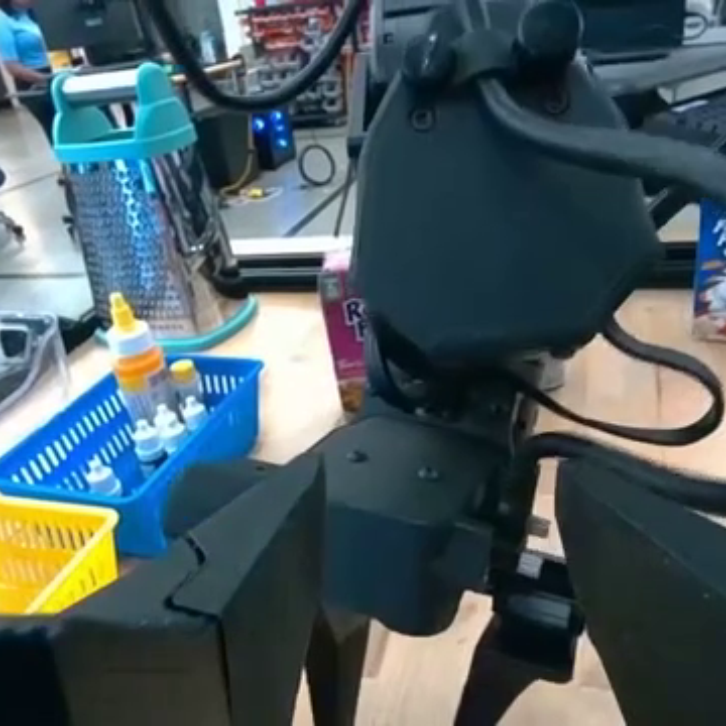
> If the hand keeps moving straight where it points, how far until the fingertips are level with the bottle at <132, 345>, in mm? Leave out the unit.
302
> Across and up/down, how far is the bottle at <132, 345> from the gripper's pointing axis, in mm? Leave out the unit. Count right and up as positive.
[-173, -74]
